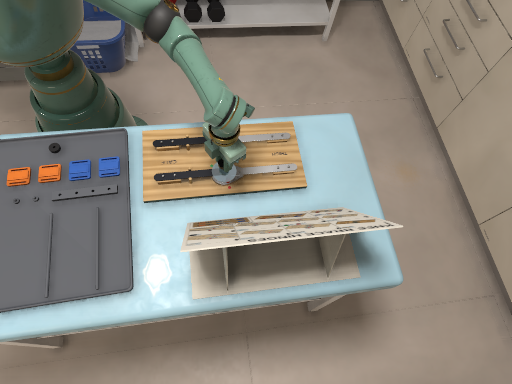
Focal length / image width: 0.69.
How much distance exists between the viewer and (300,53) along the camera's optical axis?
2292mm

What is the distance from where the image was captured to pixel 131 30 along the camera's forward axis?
7.217 feet

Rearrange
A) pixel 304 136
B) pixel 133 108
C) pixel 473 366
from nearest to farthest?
pixel 304 136, pixel 473 366, pixel 133 108

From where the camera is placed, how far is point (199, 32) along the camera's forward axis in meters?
2.29

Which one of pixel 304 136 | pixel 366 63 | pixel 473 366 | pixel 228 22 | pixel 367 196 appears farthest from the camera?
pixel 366 63

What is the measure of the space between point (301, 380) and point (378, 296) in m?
0.52

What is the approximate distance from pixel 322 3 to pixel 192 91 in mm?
1035

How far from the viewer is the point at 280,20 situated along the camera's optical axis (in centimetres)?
218.9

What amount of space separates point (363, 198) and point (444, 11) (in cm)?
144.5

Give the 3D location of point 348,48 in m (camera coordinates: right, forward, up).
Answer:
(0.610, 2.351, 0.946)

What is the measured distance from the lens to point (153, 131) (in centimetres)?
101.5

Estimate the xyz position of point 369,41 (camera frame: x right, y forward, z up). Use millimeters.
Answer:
(763, 2398, 1012)

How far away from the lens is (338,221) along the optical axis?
776 millimetres

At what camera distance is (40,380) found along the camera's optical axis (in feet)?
4.59

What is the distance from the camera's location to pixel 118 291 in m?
0.82

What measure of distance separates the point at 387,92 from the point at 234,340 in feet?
5.56

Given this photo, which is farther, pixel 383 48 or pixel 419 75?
pixel 383 48

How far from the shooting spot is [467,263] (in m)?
1.77

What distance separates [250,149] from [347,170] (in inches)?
11.36

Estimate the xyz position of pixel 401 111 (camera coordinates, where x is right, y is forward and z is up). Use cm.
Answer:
(88.1, 215.9, 48.7)

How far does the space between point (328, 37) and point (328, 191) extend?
174.1cm

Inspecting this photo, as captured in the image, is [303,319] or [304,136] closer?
[304,136]

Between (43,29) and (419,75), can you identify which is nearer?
(43,29)
